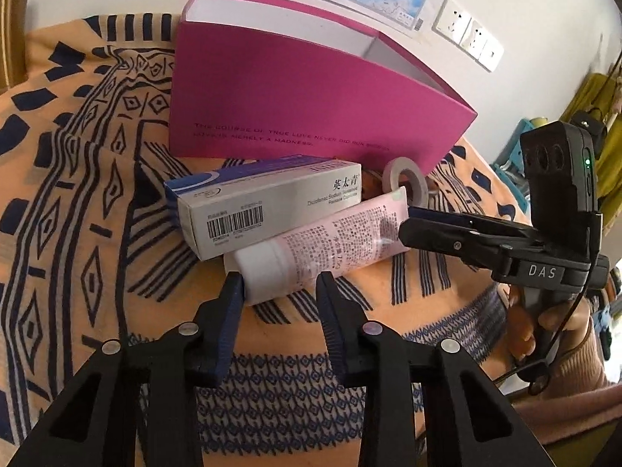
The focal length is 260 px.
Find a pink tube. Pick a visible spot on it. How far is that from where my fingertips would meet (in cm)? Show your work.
Where the fingertips would meet: at (280, 280), depth ≈ 13.1 cm
Pink tube: at (322, 244), depth ≈ 13.6 cm
Forward = object depth - fingertip depth = 13.6 - 13.1 = 0.5 cm
Right of the fingertips ≈ 2.2 cm
Down from the fingertips ≈ -1.7 cm
Distance = √(forward² + right² + down²) = √(0.5² + 2.2² + (-1.7)²) = 2.8 cm
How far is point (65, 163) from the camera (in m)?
0.149
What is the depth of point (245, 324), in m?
0.128
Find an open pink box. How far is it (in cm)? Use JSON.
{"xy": [305, 99], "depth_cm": 17.5}
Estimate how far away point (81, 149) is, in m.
0.149
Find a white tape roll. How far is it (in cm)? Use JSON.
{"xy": [406, 180], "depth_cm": 24.1}
